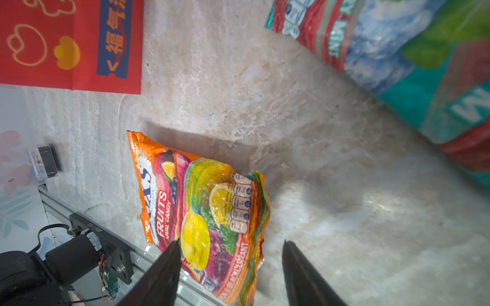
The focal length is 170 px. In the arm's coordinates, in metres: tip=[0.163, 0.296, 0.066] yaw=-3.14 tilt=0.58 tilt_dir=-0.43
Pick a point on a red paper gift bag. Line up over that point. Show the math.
Red paper gift bag: pixel (70, 43)
Where the gripper would land: (243, 233)
Error right in the image ~ -0.121 m
Error up in the image ~ 0.112 m
Image right, in the arm's axes = (cos(yaw), sin(yaw)) = (cos(-3.14), sin(-3.14)) = (-1.000, -0.002)
Image up, in the arm's axes = (-sin(yaw), cos(yaw)) = (0.002, -1.000)
Move = error right * image right + error up * image up = -0.121 * (-1.000, -0.002) + 0.112 * (0.002, -1.000) = (0.121, -0.112) m
New position = tip + move = (0.163, 0.296) + (0.121, -0.112) = (0.284, 0.184) m
Distance to move = sqrt(0.121**2 + (-0.112)**2) = 0.165 m
Lined up before the move (within 0.02 m)? 0.165 >= 0.02, so no
